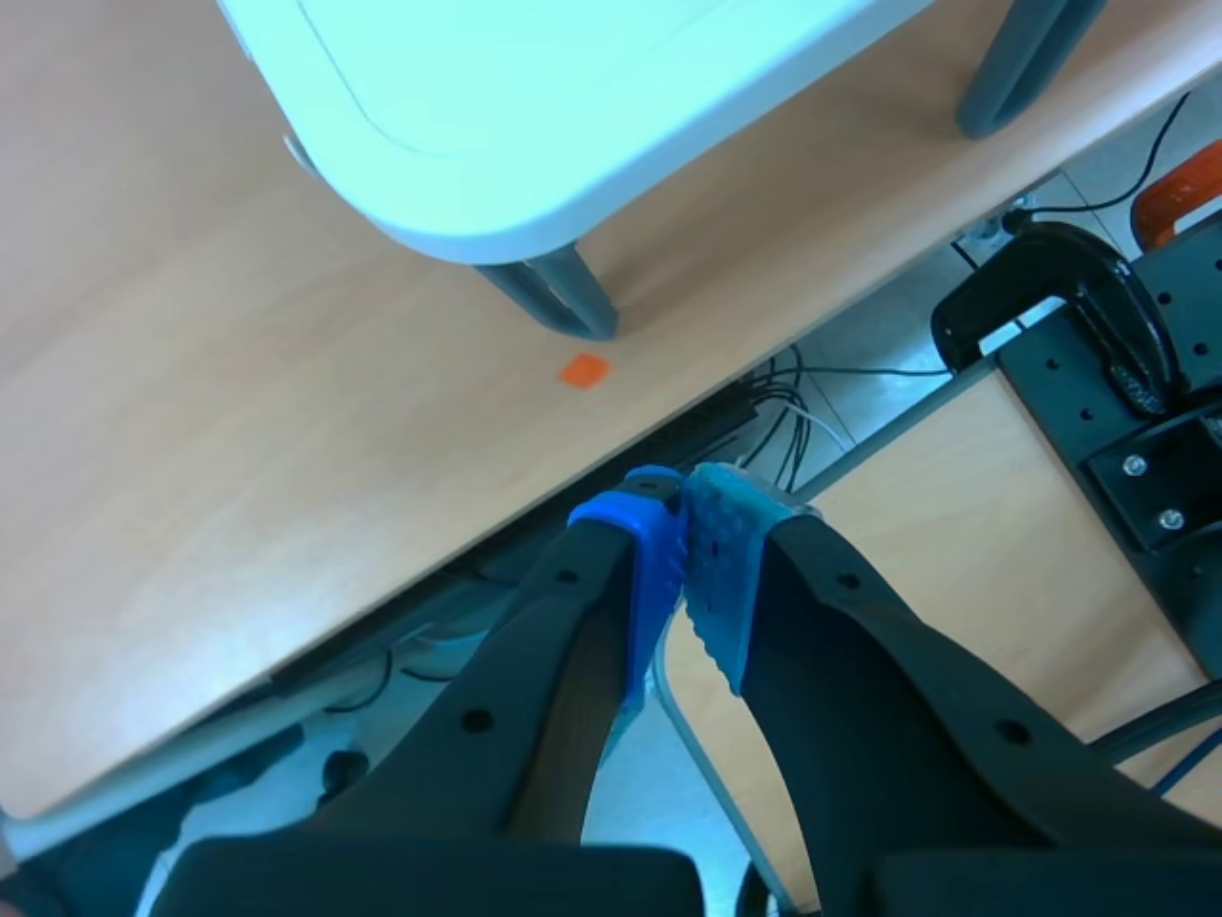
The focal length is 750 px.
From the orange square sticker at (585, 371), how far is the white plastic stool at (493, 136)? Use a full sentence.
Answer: In the real scene, the orange square sticker at (585, 371) and the white plastic stool at (493, 136) are separated by 23.6 cm, point to point.
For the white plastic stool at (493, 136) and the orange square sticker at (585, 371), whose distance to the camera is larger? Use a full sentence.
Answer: In this photo, of the white plastic stool at (493, 136) and the orange square sticker at (585, 371), the more distant one is the orange square sticker.
